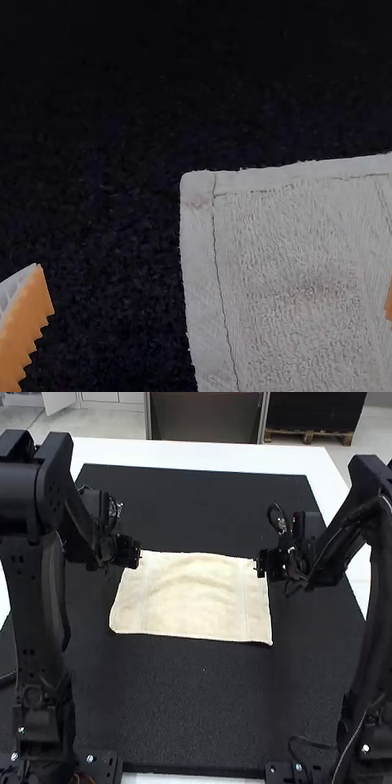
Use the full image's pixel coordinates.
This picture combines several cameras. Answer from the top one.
Q1. What's the length of the vector from the spot at pixel (64, 376) to the towel @ (290, 270), in mm? Digits only.
A1. 92

Q2. Has the towel @ (290, 270) got more than 100 mm of space between it and the camera? (yes/no)
A2. Yes.

Q3. Tell me the distance from the camera to the spot at pixel (106, 361). (in mm) Digits only.
A3. 146

Q4. What distance separates the spot at pixel (86, 207) from the camera, in mm? Digits only.
A4. 175

Q5. The spot at pixel (64, 376) vs the spot at pixel (335, 179), which is nearer the lens?
A5. spot at pixel (64, 376)

Q6. How far does the camera sit from the spot at pixel (381, 280), in mm? Digits only.
A6. 155

Q7. What is the distance between the camera and the spot at pixel (59, 198), in mm? Digits only.
A7. 177

